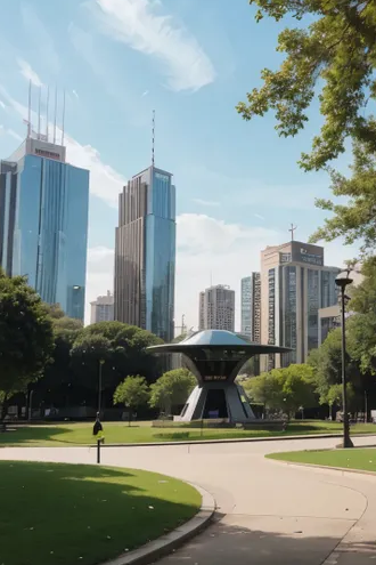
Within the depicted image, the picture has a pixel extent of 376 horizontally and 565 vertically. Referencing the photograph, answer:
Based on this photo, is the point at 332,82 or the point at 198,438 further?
the point at 198,438

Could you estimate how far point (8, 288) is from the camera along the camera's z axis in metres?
52.7

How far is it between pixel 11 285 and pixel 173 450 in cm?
2619

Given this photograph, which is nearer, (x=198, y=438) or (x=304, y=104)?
(x=304, y=104)

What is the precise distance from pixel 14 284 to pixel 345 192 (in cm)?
4311

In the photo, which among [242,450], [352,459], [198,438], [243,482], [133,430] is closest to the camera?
[243,482]

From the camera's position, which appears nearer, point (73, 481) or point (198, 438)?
point (73, 481)

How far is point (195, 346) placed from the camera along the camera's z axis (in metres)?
60.2

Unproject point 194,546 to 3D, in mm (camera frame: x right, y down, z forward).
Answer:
(84, 3605, 9297)

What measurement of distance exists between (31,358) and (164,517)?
41569 millimetres

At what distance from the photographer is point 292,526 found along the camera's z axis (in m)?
10.7

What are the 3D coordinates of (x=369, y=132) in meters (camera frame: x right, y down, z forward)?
(3.46, -2.84, 12.56)

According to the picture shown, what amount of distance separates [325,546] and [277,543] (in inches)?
25.2

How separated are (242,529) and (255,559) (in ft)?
7.83

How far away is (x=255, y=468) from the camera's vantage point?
2150cm

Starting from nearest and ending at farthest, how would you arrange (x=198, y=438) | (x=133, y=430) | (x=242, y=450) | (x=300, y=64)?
(x=300, y=64) → (x=242, y=450) → (x=198, y=438) → (x=133, y=430)

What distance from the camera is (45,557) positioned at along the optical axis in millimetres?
7691

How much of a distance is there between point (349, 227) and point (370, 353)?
40.4 metres

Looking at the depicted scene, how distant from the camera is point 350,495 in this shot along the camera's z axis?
47.8 feet

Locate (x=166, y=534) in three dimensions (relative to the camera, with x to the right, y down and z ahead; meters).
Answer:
(-0.30, 3.60, 9.69)

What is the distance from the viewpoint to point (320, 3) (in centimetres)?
989

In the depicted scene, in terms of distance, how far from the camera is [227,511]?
496 inches

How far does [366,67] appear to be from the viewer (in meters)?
10.2
